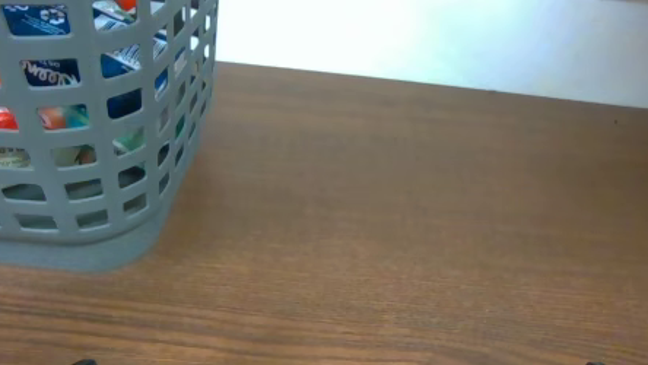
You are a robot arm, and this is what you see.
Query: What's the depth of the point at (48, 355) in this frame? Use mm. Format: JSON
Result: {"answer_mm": 258}
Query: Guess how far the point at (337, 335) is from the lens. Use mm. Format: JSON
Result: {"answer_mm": 286}
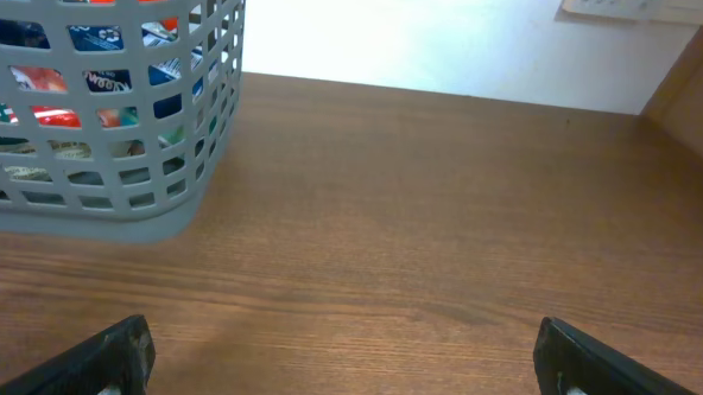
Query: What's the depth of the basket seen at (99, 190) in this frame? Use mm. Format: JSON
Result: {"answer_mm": 252}
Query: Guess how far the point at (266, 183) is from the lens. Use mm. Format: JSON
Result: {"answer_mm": 384}
